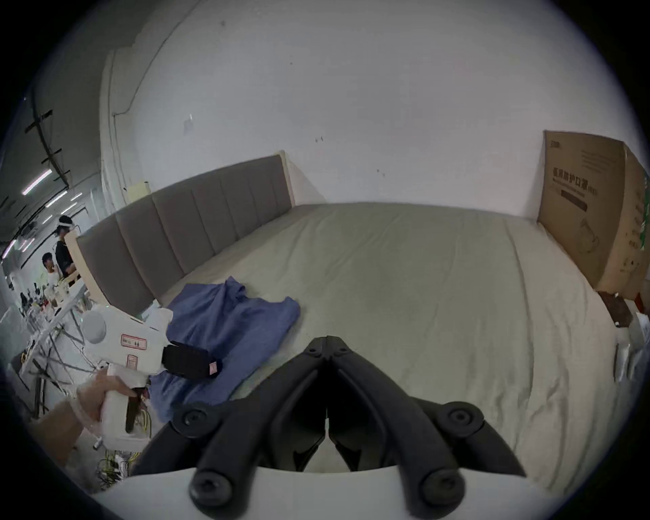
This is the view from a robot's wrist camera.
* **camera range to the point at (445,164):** 29.2 in
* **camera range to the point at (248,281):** 20.8 in
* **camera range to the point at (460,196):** 30.7 in
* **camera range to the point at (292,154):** 42.4 in
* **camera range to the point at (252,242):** 31.0 in
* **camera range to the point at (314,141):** 38.3 in
